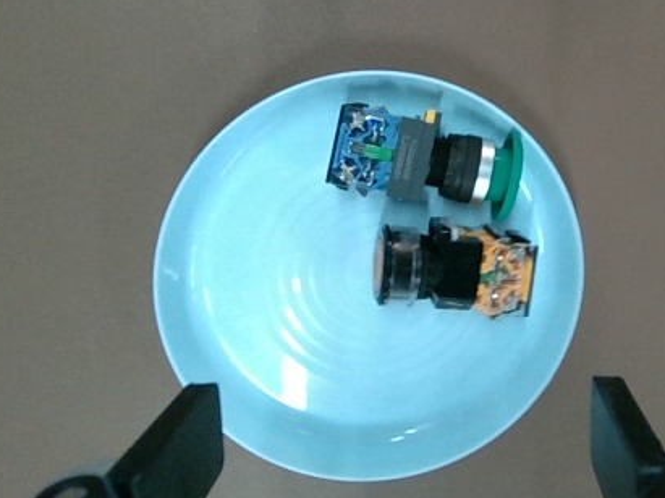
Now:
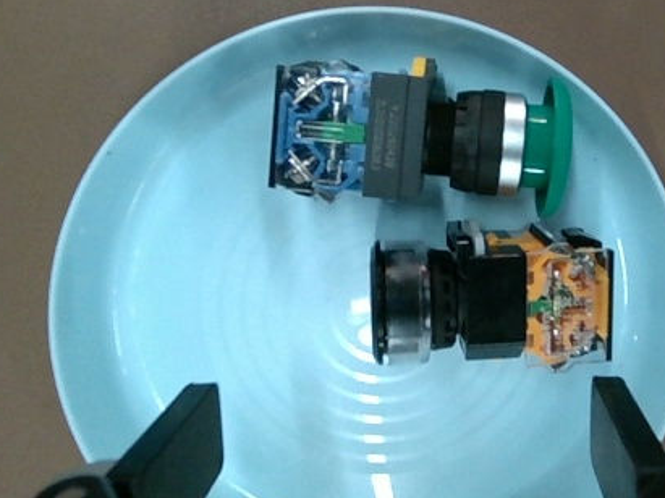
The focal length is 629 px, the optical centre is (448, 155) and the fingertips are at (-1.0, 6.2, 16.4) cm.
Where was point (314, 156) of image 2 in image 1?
[357, 165]
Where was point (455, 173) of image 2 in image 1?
[445, 187]
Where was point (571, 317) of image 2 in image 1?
[506, 286]
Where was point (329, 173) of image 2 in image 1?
[364, 178]
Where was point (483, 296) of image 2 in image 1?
[453, 268]
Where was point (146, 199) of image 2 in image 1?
[226, 181]
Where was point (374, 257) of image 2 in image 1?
[383, 235]
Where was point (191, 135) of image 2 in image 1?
[262, 140]
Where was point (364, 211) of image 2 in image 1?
[375, 202]
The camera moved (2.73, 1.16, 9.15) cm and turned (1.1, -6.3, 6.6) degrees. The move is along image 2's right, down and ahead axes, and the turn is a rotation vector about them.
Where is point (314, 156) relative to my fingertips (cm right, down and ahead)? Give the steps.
In image 1: (357, 165)
Lens distortion: small
Corrected for the turn = (357, 165) rotated by (-1.1, 6.3, -6.6) degrees = (429, 183)
Parallax in x = 429 - 314 = 115 px
Pixels from centre = 429 - 448 = -19 px
Depth = (focal length · move right - pixels from centre · move ahead) / parallax = (629 · 2.73 - (-19) · 9.15) / 115 = (1717.17 - (-173.85)) / 115 = 1891.02 / 115 = 16.4 cm
Right of the camera = (x - centre x) · depth / focal length = (314 - 448) · 16.4 / 629 = -3.5 cm
Down from the camera = (y - centre y) · depth / focal length = (156 - 155) · 16.4 / 629 = 0.0 cm
Offset = (right, down, depth) - fingertips = (-3.5, 0.0, 16.4) - (-1.0, 6.2, 16.4) = (-2.5, -6.2, 0.0) cm
Between the fingers? no
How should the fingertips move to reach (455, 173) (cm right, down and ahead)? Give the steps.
In image 1: (445, 187)
Lens distortion: small
Corrected for the turn = (445, 187) rotated by (-1.1, 6.3, -6.6) degrees = (519, 195)
Parallax in x = 519 - 455 = 64 px
Pixels from centre = 519 - 448 = 71 px
Depth = (focal length · move right - pixels from centre · move ahead) / parallax = (629 · 2.73 - 71 · 9.15) / 64 = (1717.17 - 649.65) / 64 = 1067.52 / 64 = 16.7 cm
Right of the camera = (x - centre x) · depth / focal length = (455 - 448) · 16.7 / 629 = 0.2 cm
Down from the camera = (y - centre y) · depth / focal length = (173 - 155) · 16.7 / 629 = 0.5 cm
Offset = (right, down, depth) - fingertips = (0.2, 0.5, 16.7) - (-1.0, 6.2, 16.4) = (1.2, -5.7, 0.3) cm
Between the fingers? no
